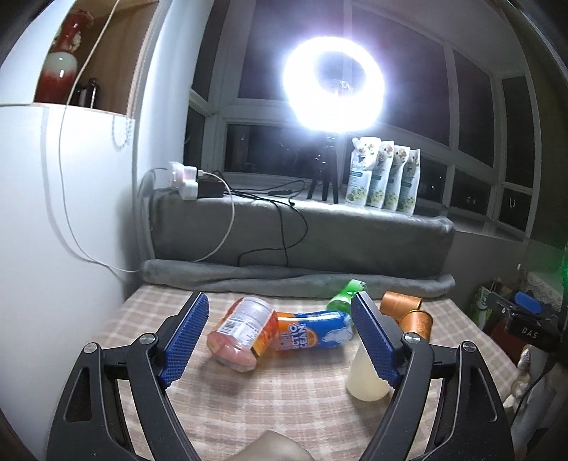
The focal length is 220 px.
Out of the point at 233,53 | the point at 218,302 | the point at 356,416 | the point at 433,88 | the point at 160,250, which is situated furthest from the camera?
the point at 433,88

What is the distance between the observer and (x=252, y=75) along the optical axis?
974mm

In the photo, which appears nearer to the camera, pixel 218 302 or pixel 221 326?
pixel 221 326

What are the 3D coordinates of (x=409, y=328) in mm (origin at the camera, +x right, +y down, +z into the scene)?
(224, 161, 307)

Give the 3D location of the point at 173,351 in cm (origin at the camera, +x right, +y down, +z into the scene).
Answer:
(-4.2, 4.5, 6.9)

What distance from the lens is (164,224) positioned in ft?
1.511

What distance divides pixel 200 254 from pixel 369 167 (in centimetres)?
53.0

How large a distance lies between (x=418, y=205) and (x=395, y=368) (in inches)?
58.77

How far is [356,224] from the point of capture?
47.6 centimetres

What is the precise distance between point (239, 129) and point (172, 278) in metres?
0.962

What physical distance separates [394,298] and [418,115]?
4.328ft

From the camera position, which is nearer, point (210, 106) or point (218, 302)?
point (218, 302)

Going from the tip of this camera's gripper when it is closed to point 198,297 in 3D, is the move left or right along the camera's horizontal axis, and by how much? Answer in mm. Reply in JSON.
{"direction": "left", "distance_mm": 41}

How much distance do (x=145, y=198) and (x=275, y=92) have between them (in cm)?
94.9

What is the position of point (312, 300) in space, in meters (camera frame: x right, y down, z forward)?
(0.071, 0.144, 0.467)

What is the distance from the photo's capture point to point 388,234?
485 mm

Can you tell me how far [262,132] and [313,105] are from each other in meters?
0.720

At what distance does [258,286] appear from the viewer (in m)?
0.462

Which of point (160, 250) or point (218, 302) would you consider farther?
point (160, 250)

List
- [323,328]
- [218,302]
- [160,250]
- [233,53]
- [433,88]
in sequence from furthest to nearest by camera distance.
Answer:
[433,88]
[233,53]
[160,250]
[218,302]
[323,328]

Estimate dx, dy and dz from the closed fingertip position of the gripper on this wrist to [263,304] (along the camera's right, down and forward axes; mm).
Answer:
(-25, 67, 184)

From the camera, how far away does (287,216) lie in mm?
464

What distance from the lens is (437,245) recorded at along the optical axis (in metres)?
0.498

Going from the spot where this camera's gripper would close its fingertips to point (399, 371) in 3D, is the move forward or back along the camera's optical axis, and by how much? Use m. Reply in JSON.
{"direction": "back", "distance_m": 0.073}

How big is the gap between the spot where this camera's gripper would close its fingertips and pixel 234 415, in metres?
0.206

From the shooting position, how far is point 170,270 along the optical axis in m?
0.438

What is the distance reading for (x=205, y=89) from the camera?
0.907 m
